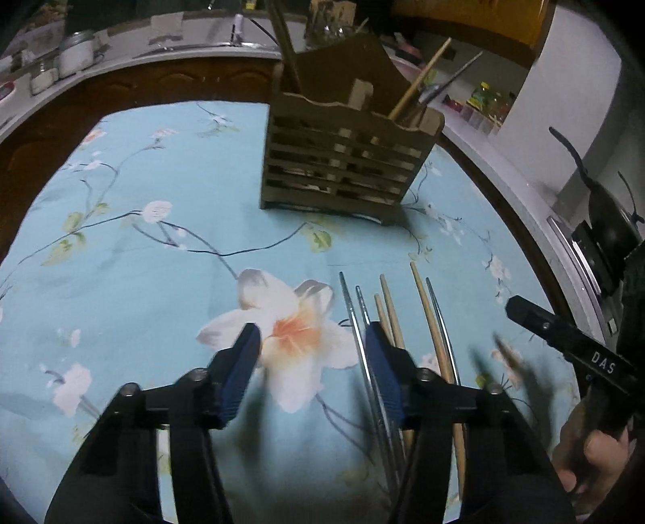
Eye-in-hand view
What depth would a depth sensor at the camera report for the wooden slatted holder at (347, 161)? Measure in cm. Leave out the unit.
20.2

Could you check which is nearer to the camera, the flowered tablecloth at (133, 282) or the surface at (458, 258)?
flowered tablecloth at (133, 282)

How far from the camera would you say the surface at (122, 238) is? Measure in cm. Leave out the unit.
17.8

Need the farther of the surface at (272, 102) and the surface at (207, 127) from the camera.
surface at (207, 127)

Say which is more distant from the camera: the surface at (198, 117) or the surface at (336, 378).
surface at (198, 117)

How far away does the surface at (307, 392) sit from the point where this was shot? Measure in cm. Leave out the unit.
14.7

